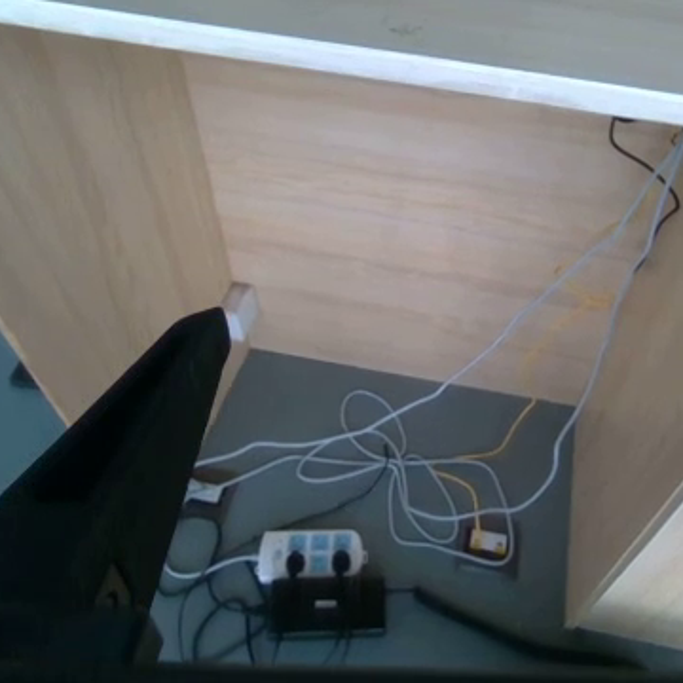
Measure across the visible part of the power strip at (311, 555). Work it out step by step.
Real size ≈ 18.8 cm
Opposite edges: (258, 559), (365, 551)
Apparent size = √((365 − 258)² + (559 − 551)²) = 107 px
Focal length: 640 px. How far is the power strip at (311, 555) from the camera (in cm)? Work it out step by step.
Distance from the camera = focal length × real size ÷ apparent size = 640 × 18.8 ÷ 107 = 112.4 cm
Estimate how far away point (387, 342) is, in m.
1.30
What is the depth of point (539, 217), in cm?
100.9
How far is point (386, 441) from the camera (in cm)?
127.8
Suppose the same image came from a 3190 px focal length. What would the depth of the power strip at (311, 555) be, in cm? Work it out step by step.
Distance from the camera = focal length × real size ÷ apparent size = 3190 × 18.8 ÷ 107 = 560.5 cm
